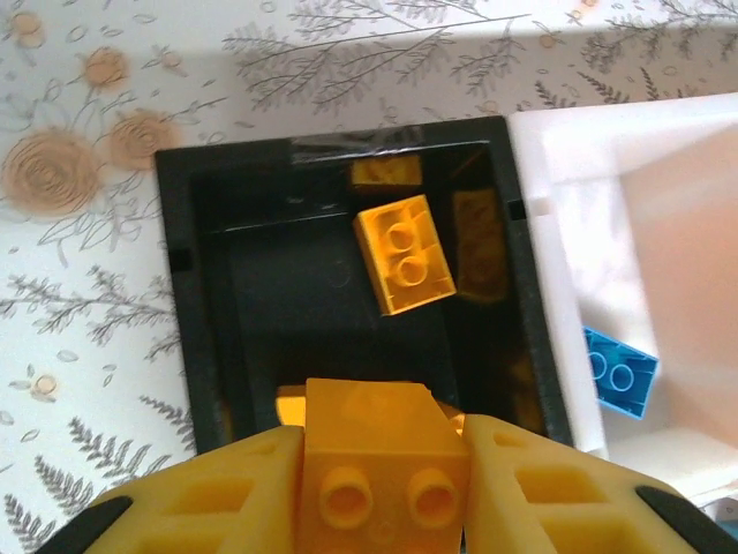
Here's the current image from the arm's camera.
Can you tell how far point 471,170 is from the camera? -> 17.3 centimetres.
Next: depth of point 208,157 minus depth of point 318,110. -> -8.9 centimetres.
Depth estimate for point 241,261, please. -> 20.9 centimetres.
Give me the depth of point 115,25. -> 21.2 centimetres.
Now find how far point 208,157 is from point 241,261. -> 7.7 centimetres.
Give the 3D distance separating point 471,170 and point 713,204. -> 12.5 centimetres.
